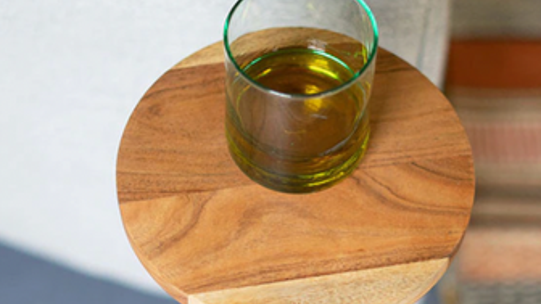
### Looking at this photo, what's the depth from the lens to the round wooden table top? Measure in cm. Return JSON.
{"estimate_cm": 84.6}

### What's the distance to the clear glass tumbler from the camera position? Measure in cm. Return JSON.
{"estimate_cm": 87.1}

